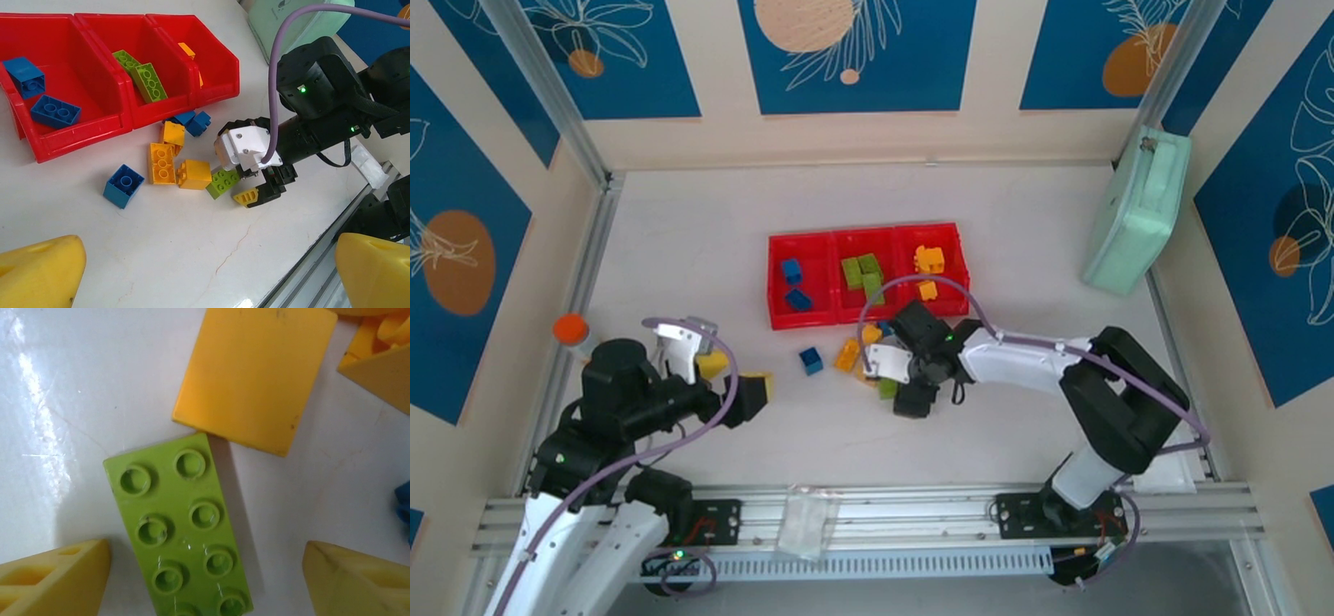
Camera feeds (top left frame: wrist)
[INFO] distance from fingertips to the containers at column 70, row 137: 9.9 inches.
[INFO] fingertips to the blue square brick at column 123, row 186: 8.7 inches.
